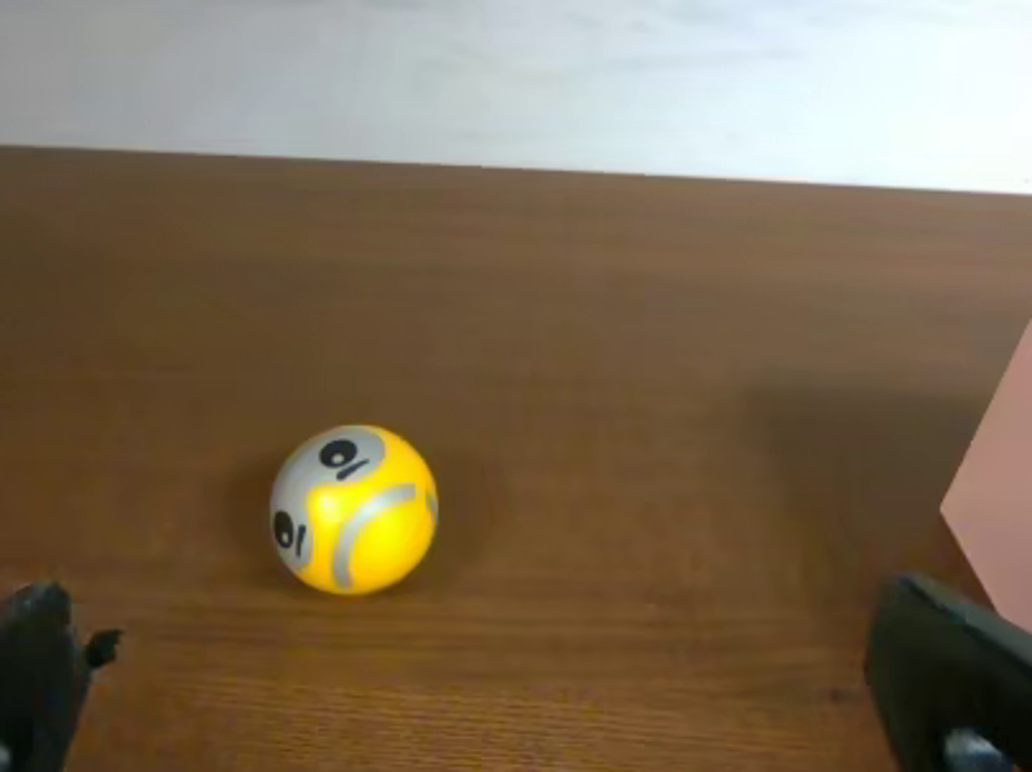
[request] Someone directly behind the camera, looking where it looks, wants to face the yellow ball. Should they turn left or right?
[reply] left
[request] Does the left side of the frame lie nearer to the yellow ball than the right side does?
[reply] yes
